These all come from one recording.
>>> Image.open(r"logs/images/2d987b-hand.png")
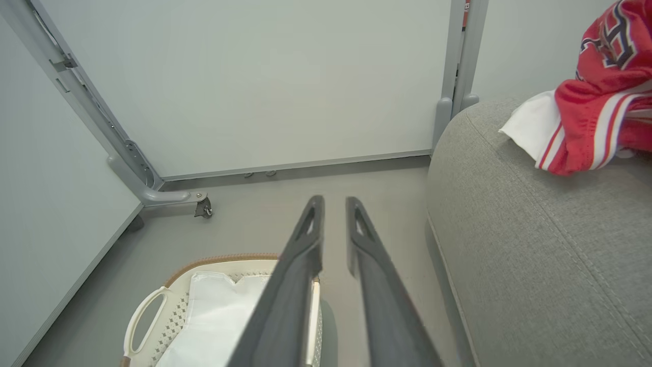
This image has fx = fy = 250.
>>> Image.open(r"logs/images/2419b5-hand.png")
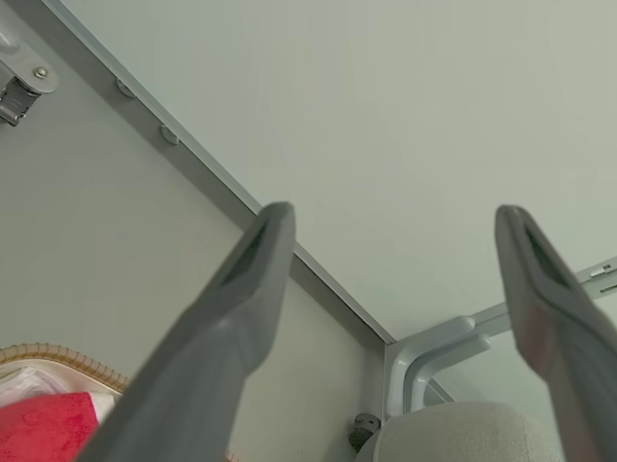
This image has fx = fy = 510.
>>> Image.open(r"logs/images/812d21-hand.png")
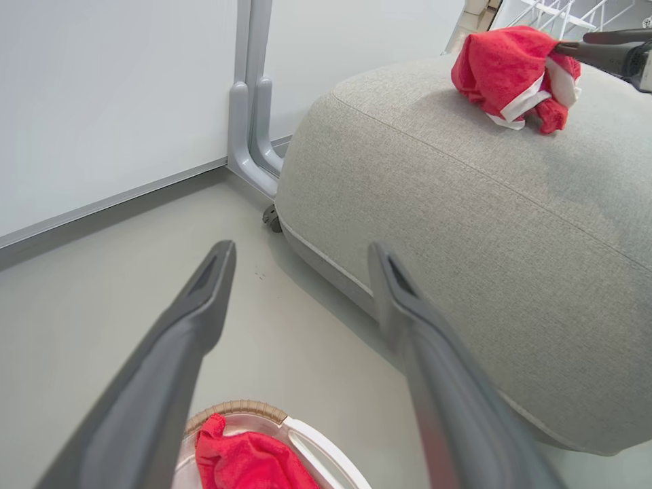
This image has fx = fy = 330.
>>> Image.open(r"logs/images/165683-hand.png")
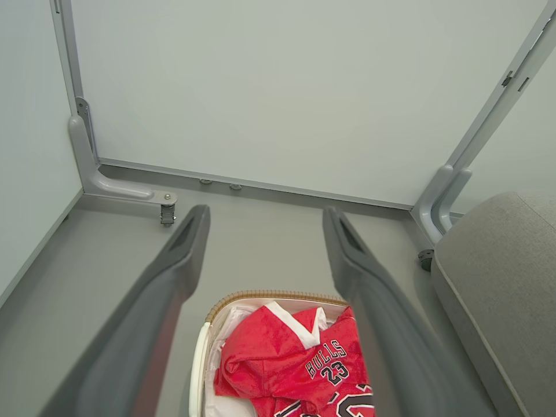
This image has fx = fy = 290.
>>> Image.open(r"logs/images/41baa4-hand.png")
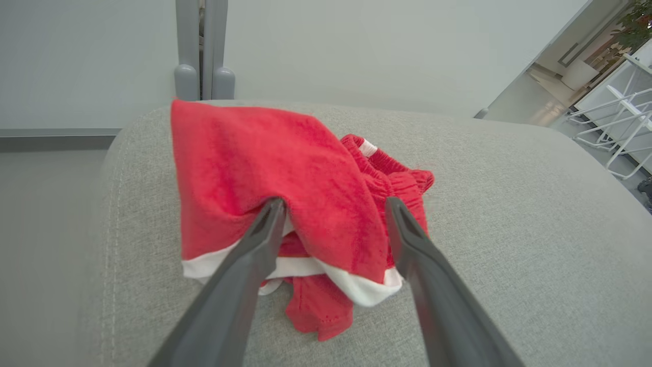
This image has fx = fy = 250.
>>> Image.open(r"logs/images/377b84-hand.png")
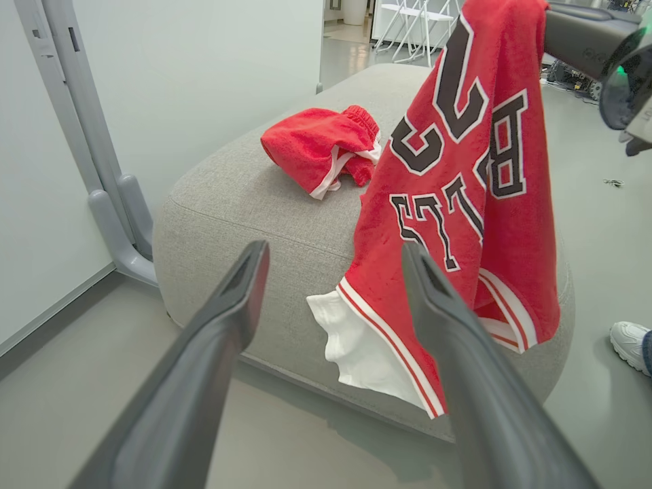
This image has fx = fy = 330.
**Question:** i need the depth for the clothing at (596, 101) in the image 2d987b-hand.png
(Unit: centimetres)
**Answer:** 21.1

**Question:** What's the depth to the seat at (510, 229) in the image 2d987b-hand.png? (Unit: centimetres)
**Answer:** 26.0

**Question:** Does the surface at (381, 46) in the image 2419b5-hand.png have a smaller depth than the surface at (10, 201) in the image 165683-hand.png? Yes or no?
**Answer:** No.

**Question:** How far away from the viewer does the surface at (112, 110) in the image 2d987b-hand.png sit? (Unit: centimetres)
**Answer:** 73.1

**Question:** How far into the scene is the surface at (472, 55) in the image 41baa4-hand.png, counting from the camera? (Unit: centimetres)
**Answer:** 71.6

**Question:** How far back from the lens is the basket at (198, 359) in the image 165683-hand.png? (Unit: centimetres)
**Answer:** 33.9

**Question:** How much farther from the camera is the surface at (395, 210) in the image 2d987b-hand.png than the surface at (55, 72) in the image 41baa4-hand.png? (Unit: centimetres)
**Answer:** 29.8

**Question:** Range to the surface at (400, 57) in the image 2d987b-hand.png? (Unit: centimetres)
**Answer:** 60.9

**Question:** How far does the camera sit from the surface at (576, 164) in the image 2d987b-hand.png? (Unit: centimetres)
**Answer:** 20.7

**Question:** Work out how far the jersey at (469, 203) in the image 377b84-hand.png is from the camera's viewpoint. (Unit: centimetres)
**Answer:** 21.5

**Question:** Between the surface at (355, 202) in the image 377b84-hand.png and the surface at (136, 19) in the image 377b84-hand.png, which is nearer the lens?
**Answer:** surface at (355, 202) in the image 377b84-hand.png

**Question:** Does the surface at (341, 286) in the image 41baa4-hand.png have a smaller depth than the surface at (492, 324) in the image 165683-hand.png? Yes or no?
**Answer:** Yes.

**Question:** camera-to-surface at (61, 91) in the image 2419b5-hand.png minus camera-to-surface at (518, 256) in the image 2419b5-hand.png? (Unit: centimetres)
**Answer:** 62.3

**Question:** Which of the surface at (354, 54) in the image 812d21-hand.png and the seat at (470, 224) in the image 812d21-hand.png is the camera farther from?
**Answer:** surface at (354, 54) in the image 812d21-hand.png

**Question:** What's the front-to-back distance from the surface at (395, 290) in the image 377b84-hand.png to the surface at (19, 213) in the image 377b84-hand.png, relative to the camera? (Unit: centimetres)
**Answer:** 19.5

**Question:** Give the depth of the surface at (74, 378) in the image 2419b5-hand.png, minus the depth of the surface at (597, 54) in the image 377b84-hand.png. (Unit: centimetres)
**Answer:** 26.5

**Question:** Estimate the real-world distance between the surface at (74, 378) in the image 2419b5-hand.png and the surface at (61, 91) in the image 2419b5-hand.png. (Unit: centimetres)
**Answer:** 44.0

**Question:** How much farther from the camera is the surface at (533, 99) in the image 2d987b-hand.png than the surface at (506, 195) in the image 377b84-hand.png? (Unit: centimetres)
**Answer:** 6.3

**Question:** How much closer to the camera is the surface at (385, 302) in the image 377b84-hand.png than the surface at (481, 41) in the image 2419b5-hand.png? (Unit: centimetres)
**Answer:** 28.8

